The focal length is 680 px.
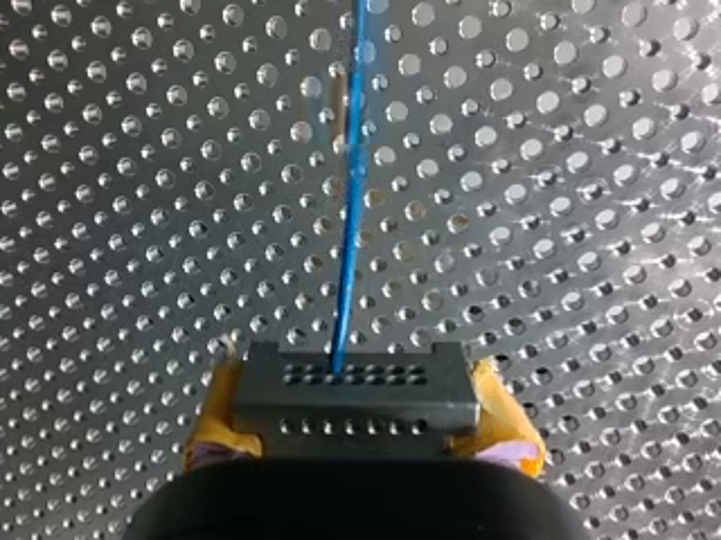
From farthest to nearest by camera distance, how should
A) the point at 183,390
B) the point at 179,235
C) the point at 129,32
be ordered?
the point at 183,390 → the point at 179,235 → the point at 129,32

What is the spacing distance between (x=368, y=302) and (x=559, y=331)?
0.092 m

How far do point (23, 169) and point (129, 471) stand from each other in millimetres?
179

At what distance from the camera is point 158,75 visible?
0.312m

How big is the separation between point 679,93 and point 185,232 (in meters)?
0.228

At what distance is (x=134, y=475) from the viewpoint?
0.391m

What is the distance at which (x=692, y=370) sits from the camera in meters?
0.314

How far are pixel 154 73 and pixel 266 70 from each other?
0.053 m

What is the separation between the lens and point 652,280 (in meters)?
0.305

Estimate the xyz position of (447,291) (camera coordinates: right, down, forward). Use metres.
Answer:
(0.041, 0.010, 0.322)

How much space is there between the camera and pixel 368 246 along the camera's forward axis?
322mm

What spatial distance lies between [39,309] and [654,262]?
0.310 metres

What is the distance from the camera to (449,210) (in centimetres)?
30.9

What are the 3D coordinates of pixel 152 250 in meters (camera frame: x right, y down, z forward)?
(-0.107, -0.010, 0.345)

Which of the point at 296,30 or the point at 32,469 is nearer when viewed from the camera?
the point at 296,30

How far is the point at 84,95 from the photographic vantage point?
321 mm

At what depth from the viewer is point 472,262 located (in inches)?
12.42

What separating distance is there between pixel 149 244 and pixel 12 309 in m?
0.095

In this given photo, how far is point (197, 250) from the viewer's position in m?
0.337

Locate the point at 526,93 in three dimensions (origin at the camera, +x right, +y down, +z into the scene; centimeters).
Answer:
(6.9, -7.4, 28.8)

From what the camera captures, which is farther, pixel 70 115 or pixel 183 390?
pixel 183 390

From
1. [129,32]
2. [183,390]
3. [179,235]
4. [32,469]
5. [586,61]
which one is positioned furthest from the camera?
[32,469]

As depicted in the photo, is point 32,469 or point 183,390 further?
point 32,469
